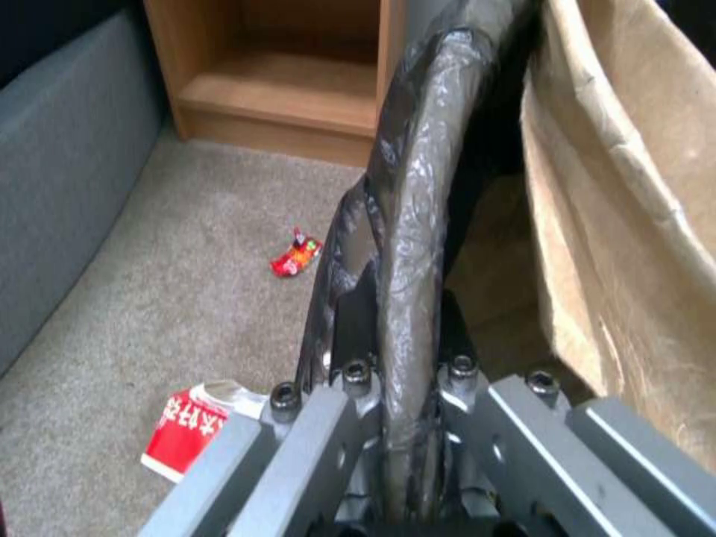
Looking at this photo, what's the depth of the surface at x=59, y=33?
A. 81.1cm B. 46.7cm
B.
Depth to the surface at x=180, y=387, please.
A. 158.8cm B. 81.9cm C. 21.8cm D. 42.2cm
D.
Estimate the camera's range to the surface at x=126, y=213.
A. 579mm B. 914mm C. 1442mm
A.
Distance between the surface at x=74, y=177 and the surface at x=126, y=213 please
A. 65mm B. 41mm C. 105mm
C.
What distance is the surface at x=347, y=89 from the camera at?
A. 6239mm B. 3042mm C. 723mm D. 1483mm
C.
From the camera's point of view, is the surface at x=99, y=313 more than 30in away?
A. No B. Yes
A.
